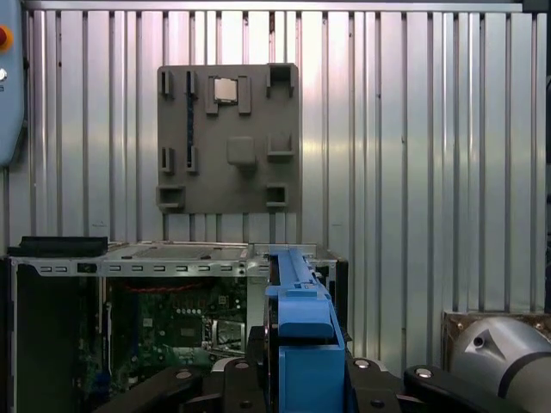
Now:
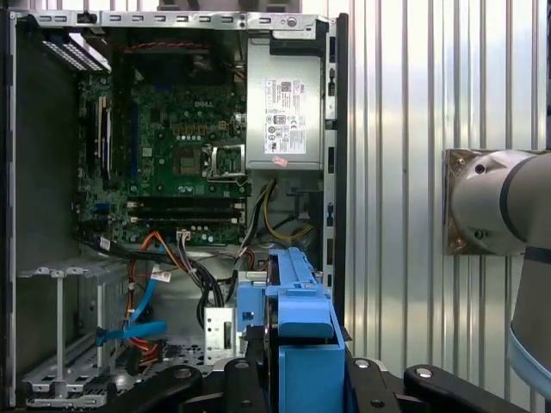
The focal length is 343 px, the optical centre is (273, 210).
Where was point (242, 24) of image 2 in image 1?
[241, 272]
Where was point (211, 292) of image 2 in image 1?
out of view
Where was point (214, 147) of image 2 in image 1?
[214, 320]
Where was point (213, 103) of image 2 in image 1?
hidden
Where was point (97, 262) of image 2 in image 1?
out of view
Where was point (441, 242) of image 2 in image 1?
hidden
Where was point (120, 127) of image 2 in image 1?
[120, 317]
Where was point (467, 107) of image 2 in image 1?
[466, 268]
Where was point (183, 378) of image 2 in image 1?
on the gripper
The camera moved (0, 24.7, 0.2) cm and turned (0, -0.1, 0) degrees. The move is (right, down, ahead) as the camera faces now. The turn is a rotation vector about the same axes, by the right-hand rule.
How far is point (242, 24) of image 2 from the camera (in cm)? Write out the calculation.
In image 1: (241, 272)
Lens distortion: small
Without the rotation = (241, 272) rotated by (0, 0.1, 0) degrees = (242, 272)
Parallax in y = 272 - 24 = 248 px
Pixels from centre = 272 - 210 = 62 px
Depth = (focal length * move down - pixels from centre * move ahead) / parallax = (343 * 24.7 - 62 * 0.2) / 248 = (8472.1 - 12.4) / 248 = 8459.7 / 248 = 34.1 cm
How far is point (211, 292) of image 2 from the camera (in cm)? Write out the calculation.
In image 1: out of view, so can't triangulate
Estimated depth ~ 43.0 cm
